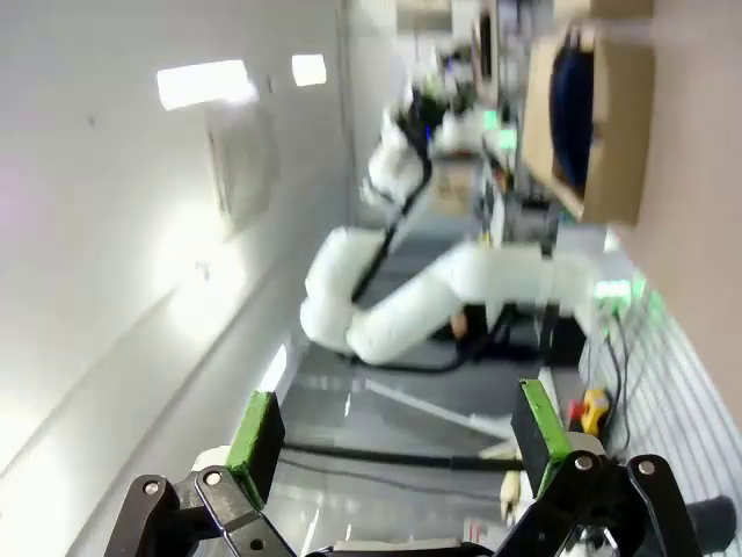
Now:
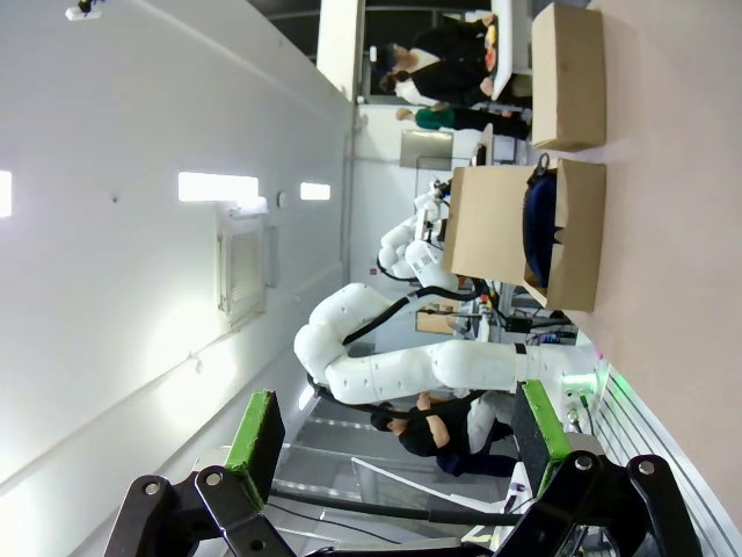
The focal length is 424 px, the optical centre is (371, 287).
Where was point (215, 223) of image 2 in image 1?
[204, 122]
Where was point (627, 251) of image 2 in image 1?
[687, 162]
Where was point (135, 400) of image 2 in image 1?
[145, 322]
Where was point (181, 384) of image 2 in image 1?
[191, 294]
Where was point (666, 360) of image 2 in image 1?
[737, 320]
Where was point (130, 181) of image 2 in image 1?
[105, 100]
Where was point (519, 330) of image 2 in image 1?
[537, 207]
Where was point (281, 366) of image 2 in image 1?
[292, 256]
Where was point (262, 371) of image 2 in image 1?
[273, 265]
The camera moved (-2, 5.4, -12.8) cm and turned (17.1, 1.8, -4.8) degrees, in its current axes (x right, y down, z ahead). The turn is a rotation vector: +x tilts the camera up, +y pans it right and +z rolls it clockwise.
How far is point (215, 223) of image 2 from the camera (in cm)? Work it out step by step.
Same point in image 1: (204, 122)
Lens distortion: too large to triangulate
Depth ≈ 272.8 cm
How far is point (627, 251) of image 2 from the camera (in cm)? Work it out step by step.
Same point in image 1: (687, 162)
Lens distortion: too large to triangulate
Depth ≈ 50.8 cm
